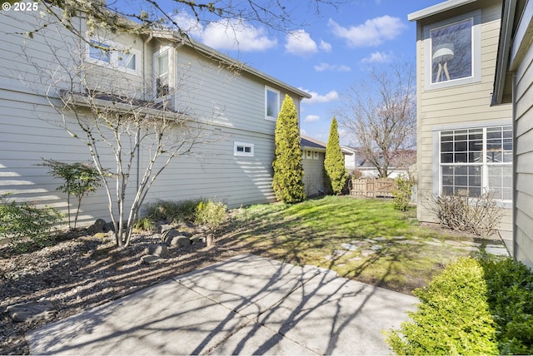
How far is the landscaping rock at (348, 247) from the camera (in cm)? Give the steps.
Endpoints: (341, 245), (357, 249)
Actual size ≈ 33.1 cm
Size in pixels = √((357 − 341)² + (249 − 245)²) = 16 px
Focal length ≈ 260 px
Distance from the camera = focal length × actual size / size in pixels = 260 × 33.1 / 16 = 537.9 cm
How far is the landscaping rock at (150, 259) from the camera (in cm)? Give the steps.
Endpoints: (140, 259), (161, 259)
Actual size ≈ 34.8 cm
Size in pixels = 161 − 140 = 21 px
Distance from the camera = focal length × actual size / size in pixels = 260 × 34.8 / 21 = 430.9 cm
